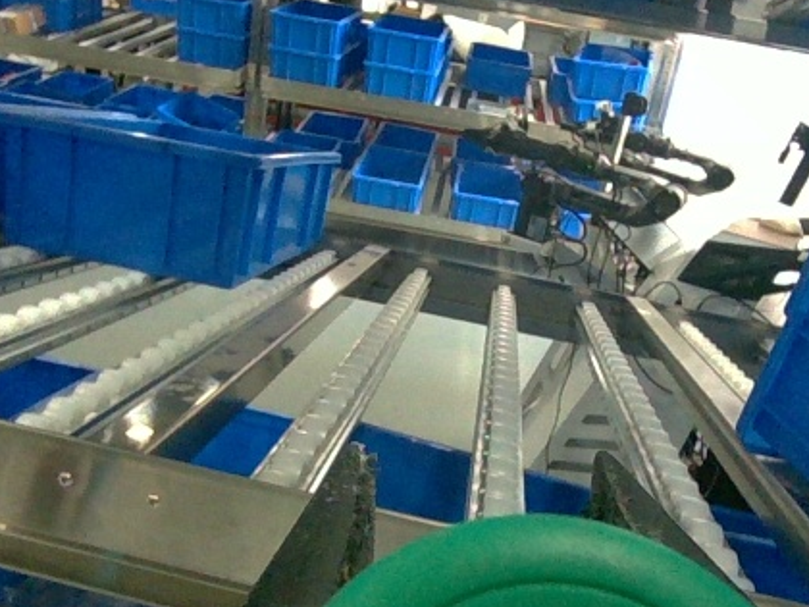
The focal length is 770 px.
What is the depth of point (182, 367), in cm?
62.6
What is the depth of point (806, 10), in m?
1.008
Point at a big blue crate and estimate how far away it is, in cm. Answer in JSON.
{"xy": [212, 209], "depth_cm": 89.7}
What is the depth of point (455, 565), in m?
0.065
